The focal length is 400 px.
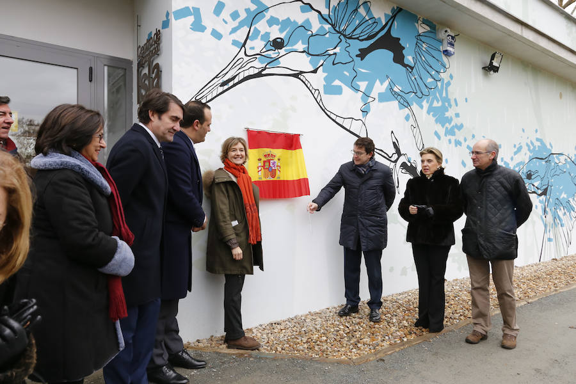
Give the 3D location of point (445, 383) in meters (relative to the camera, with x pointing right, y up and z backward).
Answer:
(1.18, -1.43, -2.99)

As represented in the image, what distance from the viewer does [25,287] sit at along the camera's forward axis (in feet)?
5.59

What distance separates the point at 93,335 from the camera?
182 centimetres

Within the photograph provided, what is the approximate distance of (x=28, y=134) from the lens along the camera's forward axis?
11.9 feet

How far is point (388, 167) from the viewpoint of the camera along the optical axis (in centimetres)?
461

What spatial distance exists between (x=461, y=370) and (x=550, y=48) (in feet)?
23.8

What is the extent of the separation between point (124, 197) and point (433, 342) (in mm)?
3132

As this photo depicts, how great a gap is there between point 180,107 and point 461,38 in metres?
6.05

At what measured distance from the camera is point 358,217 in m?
4.55

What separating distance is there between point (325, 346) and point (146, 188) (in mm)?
2355

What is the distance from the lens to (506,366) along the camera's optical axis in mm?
3279

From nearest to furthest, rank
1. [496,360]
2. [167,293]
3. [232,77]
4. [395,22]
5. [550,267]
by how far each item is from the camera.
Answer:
[167,293]
[496,360]
[232,77]
[395,22]
[550,267]

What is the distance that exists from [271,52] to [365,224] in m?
2.19

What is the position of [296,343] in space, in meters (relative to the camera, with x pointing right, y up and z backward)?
(0.08, -1.45, -3.83)

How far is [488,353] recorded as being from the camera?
11.7 feet

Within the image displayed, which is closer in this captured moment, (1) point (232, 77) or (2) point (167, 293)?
(2) point (167, 293)

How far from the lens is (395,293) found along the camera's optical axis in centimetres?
566

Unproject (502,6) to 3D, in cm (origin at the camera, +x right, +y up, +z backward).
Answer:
(369, 318, -688)

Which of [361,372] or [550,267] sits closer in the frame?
[361,372]

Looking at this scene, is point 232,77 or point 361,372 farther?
point 232,77

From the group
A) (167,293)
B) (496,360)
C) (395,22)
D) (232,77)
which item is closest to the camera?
(167,293)

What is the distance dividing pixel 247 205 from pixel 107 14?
251 centimetres

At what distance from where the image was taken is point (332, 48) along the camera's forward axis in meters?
5.06
